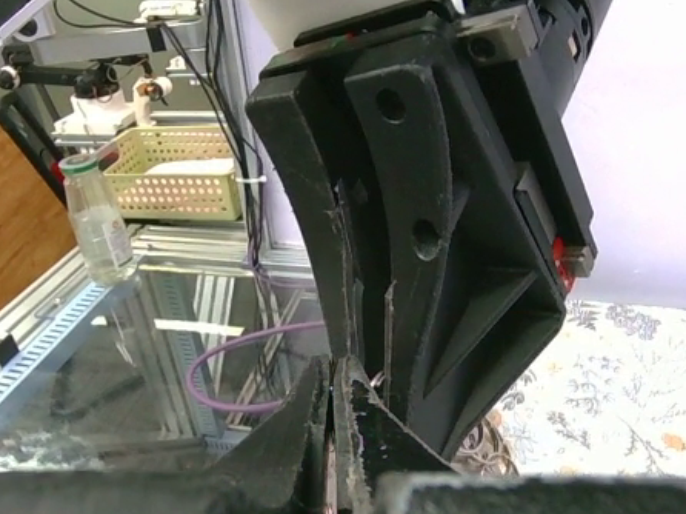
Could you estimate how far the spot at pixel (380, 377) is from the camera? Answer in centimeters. 16.5 centimeters
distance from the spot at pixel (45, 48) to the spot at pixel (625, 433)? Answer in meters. 0.748 meters
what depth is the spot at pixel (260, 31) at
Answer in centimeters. 70.7 centimeters
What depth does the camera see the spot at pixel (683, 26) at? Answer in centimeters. 61.1 centimeters
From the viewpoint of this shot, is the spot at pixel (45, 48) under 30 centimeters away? no
